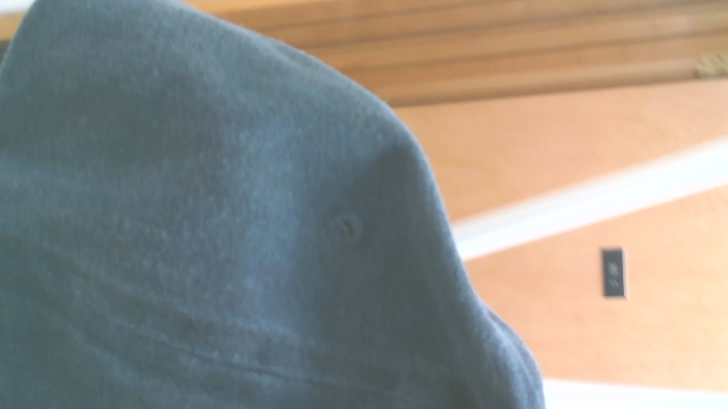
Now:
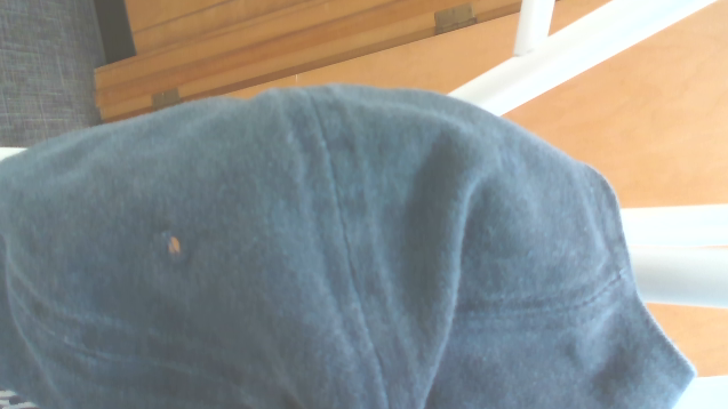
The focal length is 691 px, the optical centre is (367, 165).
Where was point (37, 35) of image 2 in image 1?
out of view
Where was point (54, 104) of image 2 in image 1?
out of view
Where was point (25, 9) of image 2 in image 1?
out of view
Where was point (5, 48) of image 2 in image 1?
out of view
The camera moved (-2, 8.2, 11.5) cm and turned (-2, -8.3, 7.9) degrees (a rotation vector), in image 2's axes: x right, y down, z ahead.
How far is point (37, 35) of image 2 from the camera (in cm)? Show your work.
In image 1: out of view, so can't triangulate
Depth ≈ 156.5 cm
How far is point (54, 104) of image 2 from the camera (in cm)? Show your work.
In image 1: out of view, so can't triangulate
Depth ≈ 159.1 cm
